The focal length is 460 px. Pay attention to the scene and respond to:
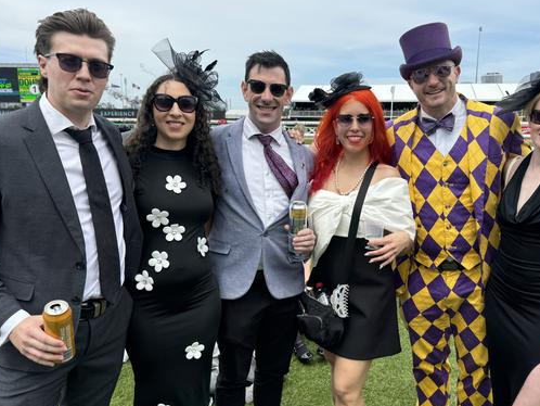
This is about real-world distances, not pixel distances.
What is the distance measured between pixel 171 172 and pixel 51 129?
2.11 ft

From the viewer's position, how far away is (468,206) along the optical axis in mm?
2539

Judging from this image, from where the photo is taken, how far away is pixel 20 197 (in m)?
1.79

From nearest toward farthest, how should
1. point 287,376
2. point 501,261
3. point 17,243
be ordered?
point 17,243
point 501,261
point 287,376

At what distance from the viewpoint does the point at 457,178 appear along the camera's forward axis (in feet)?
8.34

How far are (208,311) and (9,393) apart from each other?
0.96m

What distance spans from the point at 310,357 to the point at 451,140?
264 cm

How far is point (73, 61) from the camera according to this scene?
1915 mm

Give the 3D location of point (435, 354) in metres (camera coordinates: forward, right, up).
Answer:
(2.78, 1.04, -0.95)

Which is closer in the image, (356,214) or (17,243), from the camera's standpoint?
(17,243)

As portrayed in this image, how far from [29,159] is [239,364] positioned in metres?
1.60

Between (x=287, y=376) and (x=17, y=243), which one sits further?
(x=287, y=376)

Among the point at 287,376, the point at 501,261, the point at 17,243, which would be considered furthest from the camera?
the point at 287,376

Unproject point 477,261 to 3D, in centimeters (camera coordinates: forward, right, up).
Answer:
(256, 120, -34)

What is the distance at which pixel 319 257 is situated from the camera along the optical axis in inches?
102

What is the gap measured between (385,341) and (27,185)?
1.90 meters

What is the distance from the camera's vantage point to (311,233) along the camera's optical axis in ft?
8.02

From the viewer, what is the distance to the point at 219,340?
2.70m

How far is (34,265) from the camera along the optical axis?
72.1 inches

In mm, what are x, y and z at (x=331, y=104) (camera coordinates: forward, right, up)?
(2699, 365, 579)

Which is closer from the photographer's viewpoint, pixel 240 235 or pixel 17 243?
pixel 17 243

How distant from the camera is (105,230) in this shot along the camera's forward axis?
2007mm

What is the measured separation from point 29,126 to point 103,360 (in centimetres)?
105
